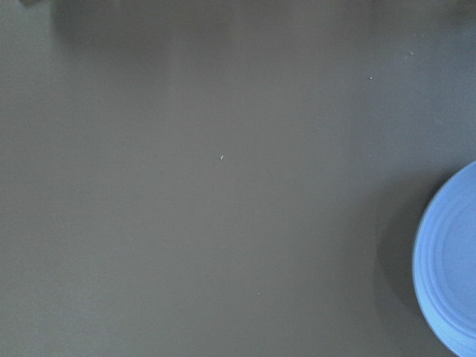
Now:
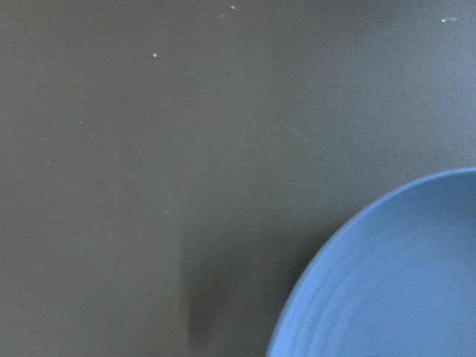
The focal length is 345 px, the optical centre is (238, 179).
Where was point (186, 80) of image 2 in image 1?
[385, 90]
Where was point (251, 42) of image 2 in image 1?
[421, 71]
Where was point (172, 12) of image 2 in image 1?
[382, 54]
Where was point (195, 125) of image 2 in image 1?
[387, 114]
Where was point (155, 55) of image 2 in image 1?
[371, 77]
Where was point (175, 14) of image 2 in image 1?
[383, 56]
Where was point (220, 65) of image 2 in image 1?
[403, 83]
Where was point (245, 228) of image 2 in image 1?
[406, 167]
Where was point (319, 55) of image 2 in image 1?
[456, 80]
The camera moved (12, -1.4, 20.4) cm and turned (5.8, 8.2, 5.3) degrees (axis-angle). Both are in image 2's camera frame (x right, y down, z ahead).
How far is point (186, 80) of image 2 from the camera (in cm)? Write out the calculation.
Match in image 1: (385, 90)
Lens distortion: small
With the camera's turn undone = (385, 90) rotated by (-5.8, -8.2, -5.3) degrees = (321, 120)
Disparity in x = 321 - 186 = 135 px
Pixels from centre = 321 - 238 = 83 px
Depth = (focal length · move right - pixels from centre · move ahead) / disparity = (345 · 12 - 83 · 20.4) / 135 = (4140 - 1693.2) / 135 = 2446.8 / 135 = 18.1 cm
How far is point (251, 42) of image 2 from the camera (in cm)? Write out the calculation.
Match in image 1: (421, 71)
Lens distortion: small
With the camera's turn undone = (421, 71) rotated by (-5.8, -8.2, -5.3) degrees = (350, 101)
Disparity in x = 350 - 251 = 99 px
Pixels from centre = 350 - 238 = 112 px
Depth = (focal length · move right - pixels from centre · move ahead) / disparity = (345 · 12 - 112 · 20.4) / 99 = (4140 - 2284.8) / 99 = 1855.2 / 99 = 18.7 cm
